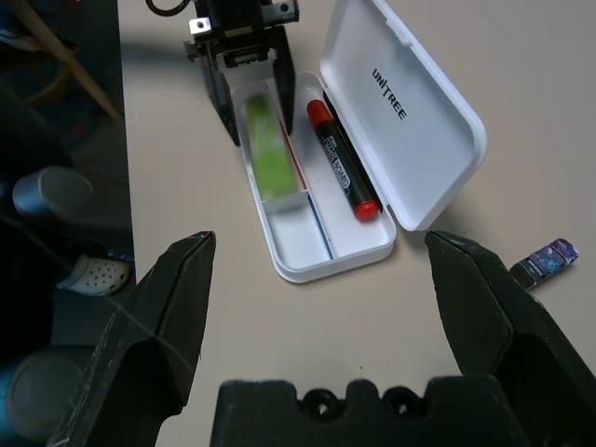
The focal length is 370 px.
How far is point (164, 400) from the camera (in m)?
0.09
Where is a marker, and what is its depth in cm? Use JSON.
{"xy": [360, 197], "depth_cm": 25.5}
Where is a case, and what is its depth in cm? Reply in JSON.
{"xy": [416, 135], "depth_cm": 23.1}
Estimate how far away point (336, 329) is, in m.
0.22
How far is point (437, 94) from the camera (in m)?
0.21
